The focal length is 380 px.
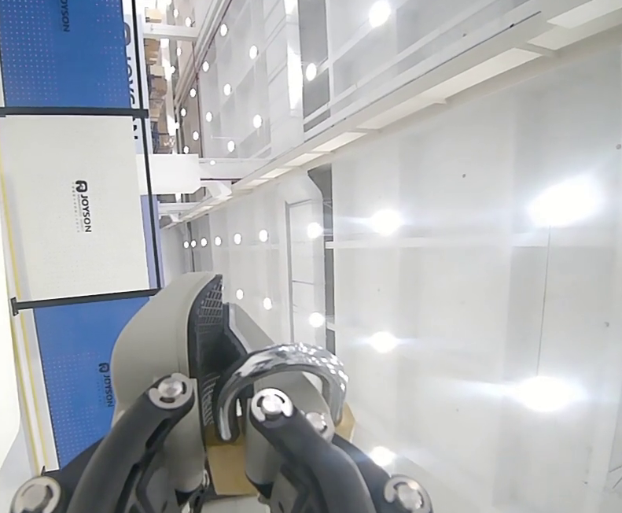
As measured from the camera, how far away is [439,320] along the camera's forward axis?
424.0 centimetres

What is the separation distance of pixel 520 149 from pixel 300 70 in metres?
3.743

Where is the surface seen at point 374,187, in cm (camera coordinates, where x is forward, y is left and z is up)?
(489.9, -73.7, 80.5)

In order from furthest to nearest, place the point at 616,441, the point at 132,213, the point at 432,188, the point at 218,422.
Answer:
the point at 432,188
the point at 616,441
the point at 132,213
the point at 218,422

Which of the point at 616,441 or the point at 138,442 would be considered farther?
the point at 616,441

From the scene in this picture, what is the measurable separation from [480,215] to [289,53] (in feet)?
13.466

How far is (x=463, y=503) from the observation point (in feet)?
13.229

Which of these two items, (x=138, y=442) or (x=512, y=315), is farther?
(x=512, y=315)

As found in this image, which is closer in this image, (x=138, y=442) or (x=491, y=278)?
(x=138, y=442)

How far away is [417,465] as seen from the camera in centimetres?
455.6

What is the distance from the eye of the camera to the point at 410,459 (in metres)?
4.679

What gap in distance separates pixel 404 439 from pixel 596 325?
2754 mm

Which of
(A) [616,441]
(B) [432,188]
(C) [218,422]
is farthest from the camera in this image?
(B) [432,188]

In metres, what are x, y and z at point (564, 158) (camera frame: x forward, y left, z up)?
(3.285, -1.891, 0.721)

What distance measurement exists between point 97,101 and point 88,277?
0.981 metres

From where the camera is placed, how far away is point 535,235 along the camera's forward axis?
3.368 m

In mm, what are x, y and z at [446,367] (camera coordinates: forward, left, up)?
(4194, -1427, -1175)

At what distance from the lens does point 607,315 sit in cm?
293.4

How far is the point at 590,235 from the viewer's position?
3.040 m

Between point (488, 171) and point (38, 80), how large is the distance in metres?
3.484

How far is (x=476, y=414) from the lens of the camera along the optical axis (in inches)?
153.82

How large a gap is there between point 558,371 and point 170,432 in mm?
3798

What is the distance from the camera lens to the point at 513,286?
11.564 feet
